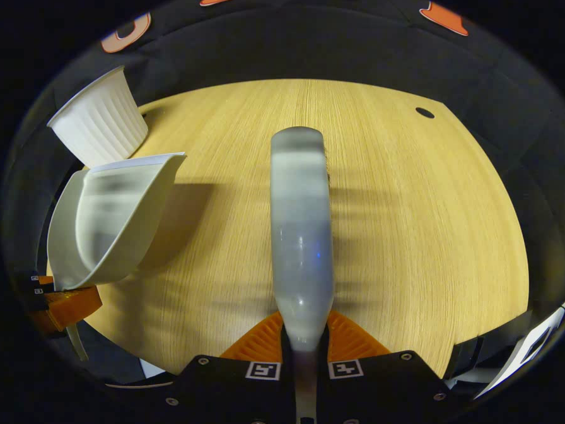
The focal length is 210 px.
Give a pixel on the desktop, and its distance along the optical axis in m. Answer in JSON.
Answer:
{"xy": [410, 227], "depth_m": 0.179}

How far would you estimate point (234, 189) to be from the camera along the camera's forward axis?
218 millimetres

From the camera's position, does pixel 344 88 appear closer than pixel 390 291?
No

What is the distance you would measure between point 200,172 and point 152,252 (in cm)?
12.4

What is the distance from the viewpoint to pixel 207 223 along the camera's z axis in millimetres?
199

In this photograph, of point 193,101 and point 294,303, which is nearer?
point 294,303

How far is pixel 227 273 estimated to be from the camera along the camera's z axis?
17.1 centimetres

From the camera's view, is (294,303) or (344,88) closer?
(294,303)

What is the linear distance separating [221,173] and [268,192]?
0.07m

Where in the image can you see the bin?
(94, 120)

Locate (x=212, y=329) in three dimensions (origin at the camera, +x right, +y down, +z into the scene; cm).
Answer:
(-6.6, 11.7, 14.4)

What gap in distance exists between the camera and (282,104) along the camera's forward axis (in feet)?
1.04

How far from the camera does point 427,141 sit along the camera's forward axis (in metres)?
0.25

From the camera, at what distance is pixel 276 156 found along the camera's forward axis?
12.2cm

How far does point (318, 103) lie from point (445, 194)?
271mm

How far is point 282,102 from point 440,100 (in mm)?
425

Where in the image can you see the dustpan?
[107, 222]

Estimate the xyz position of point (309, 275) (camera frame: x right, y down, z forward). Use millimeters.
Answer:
(14, 37, 99)

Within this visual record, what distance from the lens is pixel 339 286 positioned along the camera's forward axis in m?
0.16

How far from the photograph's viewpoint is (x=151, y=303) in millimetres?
157

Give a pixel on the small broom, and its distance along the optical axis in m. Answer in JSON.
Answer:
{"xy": [300, 227], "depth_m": 0.106}
